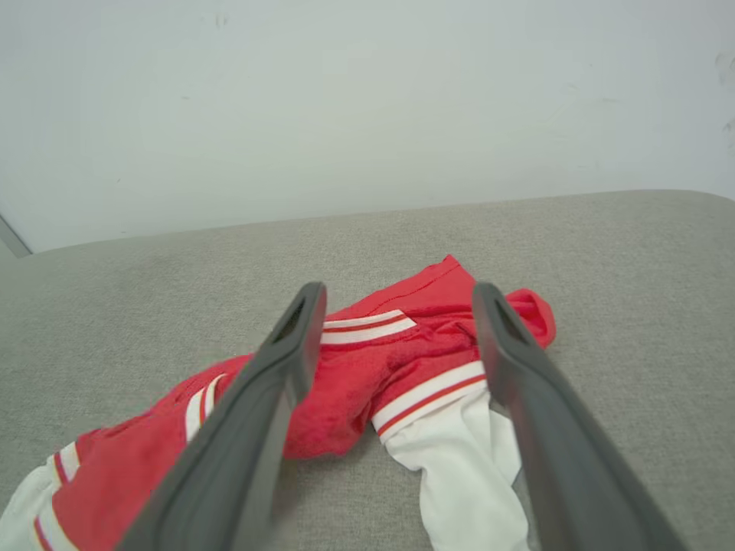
At what distance from the camera does the spot at 263,299 appear in centimetres? Use a full sentence. The z-distance from the camera to the spot at 263,299 is 37.1 centimeters.
Is the spot at 419,244 more than 20 centimeters from where the picture was taken? Yes.
From where this photo was taken, how far away is the spot at 150,133 in centimetres? Use a full sentence. The z-distance from the camera to the spot at 150,133 is 65.7 centimeters.
How far is the spot at 78,447 from me, looking through this camera in centimetres? Use a full sentence. The spot at 78,447 lies at roughly 24.4 centimeters from the camera.
Does the spot at 308,431 appear closer to the camera than the spot at 194,90 in this picture? Yes.
Guess how far the spot at 370,328 is from the lens. (in centimetres) Use a full sentence. The distance from the camera to the spot at 370,328 comes out to 25.4 centimeters.
What is the distance between the spot at 370,328 and the spot at 308,431, measured point to point in centimetres? Use a full sentence. The 3D distance between the spot at 370,328 and the spot at 308,431 comes to 7.5 centimeters.
What's the spatial distance between the spot at 150,133 and the spot at 419,244 in centimetres? Use a full sentence. A straight line from the spot at 150,133 to the spot at 419,244 would be 54.1 centimeters long.
